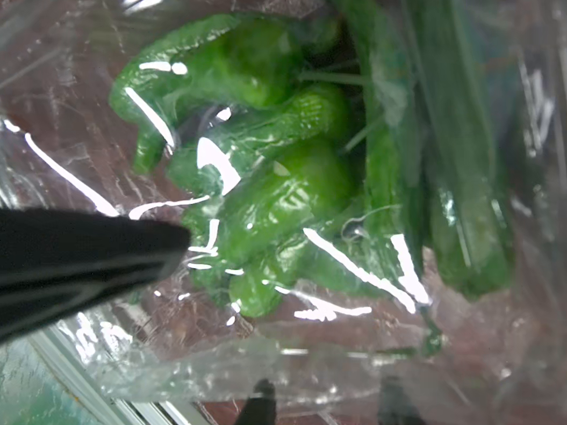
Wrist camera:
[request] Does the extended centerline of the gripper come within 3 centimetres of the pepper at pixel (x=210, y=164)?
[reply] no
[request] Going 3 centimetres along the direction the fingers point: short of the pepper at pixel (x=210, y=164) still?
[reply] yes
